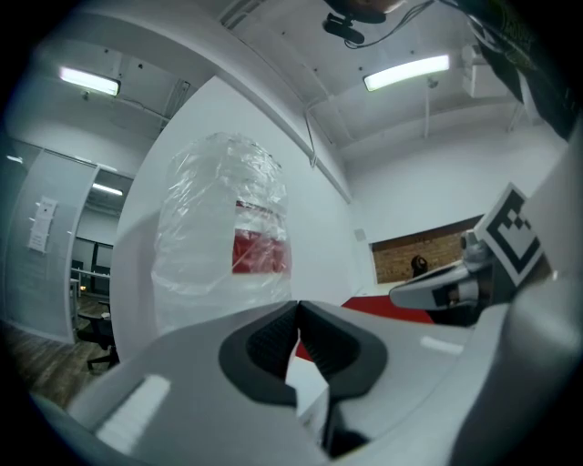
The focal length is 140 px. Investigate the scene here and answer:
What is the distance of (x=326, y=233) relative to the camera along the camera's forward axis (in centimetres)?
112.5

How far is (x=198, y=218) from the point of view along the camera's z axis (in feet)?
0.50

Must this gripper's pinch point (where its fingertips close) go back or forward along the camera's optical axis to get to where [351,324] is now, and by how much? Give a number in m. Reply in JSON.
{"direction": "back", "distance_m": 0.045}

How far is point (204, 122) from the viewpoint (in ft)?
1.38

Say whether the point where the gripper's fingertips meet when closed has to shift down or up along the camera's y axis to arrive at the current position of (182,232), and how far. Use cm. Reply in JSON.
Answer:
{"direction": "up", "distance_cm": 5.4}

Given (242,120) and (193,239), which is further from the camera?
(242,120)

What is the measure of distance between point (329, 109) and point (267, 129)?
1.57 meters

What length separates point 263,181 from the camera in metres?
0.22

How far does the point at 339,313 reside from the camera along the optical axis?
0.08 m

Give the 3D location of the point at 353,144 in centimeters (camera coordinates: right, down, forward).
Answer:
(107.7, -159.8, 210.5)

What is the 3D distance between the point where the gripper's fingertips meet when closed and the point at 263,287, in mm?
76

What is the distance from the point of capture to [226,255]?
0.15 metres

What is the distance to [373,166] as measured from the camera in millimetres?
2086

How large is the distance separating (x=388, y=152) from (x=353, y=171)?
0.72m

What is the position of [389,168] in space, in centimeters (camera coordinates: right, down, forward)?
(160.0, -108.0, 191.3)

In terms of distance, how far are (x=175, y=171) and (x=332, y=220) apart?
1298mm

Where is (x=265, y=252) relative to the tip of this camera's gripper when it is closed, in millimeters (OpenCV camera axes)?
(-46, -27, 72)

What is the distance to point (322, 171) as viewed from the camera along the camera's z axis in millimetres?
1452

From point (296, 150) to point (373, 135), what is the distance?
1.86 meters

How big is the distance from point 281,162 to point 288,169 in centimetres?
6.8

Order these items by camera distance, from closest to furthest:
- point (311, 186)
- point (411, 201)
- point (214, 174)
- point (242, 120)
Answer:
point (214, 174), point (242, 120), point (311, 186), point (411, 201)

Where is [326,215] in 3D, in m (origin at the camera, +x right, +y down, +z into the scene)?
(0.299, -0.164, 1.231)

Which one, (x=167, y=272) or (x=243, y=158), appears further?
(x=243, y=158)

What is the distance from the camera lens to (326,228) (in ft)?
3.76

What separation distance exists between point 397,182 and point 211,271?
2.56 m

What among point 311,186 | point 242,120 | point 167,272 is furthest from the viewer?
point 311,186

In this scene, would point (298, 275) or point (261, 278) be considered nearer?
point (261, 278)
